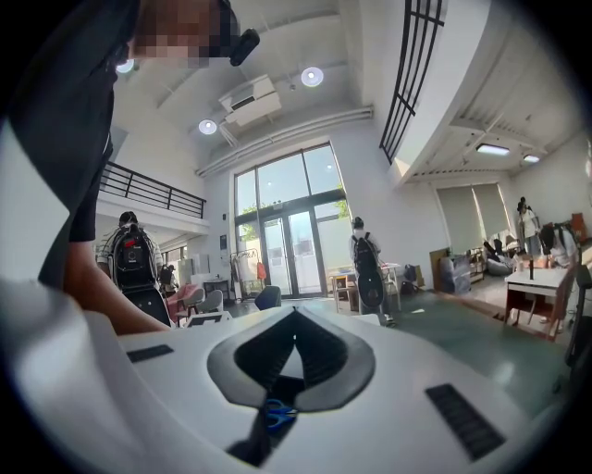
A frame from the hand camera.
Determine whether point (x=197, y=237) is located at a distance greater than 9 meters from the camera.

No

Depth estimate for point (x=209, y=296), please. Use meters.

1.683 meters

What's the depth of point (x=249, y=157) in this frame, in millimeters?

4356 millimeters

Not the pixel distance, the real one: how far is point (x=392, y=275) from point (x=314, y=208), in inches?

101.1 inches

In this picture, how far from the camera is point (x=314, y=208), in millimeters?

3857 millimeters

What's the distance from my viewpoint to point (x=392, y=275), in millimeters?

2252 millimeters

